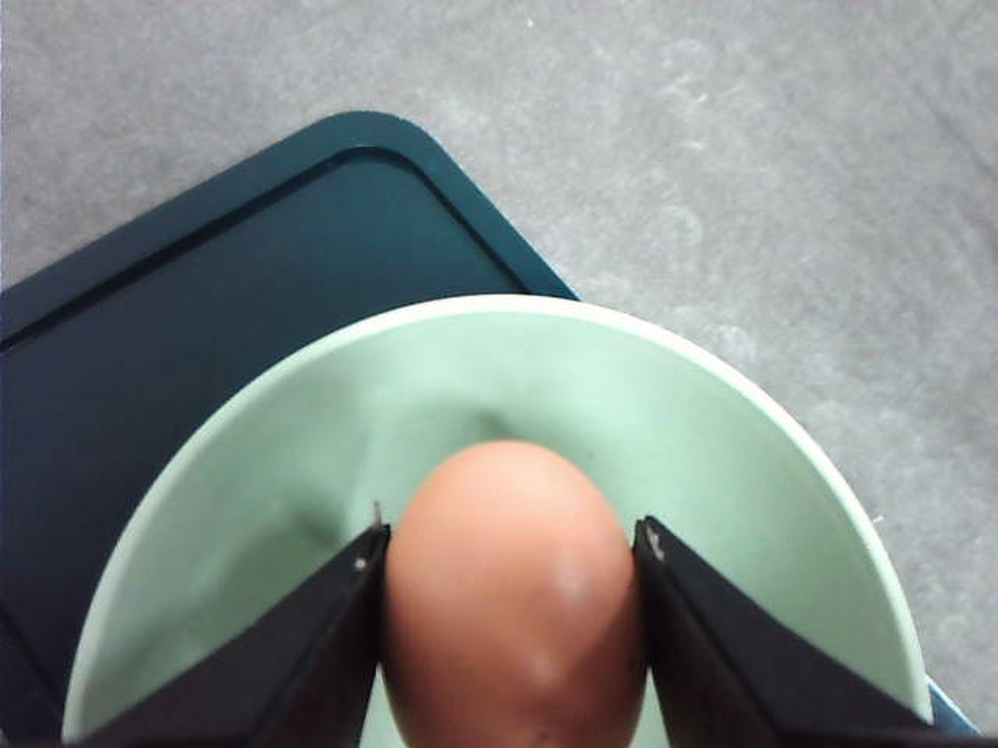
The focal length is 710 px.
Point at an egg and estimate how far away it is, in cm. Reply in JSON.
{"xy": [510, 647], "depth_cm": 9.8}
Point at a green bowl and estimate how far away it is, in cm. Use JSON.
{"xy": [337, 429], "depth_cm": 14.4}
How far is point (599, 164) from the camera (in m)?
0.23
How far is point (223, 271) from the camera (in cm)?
19.5
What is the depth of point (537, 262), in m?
0.21
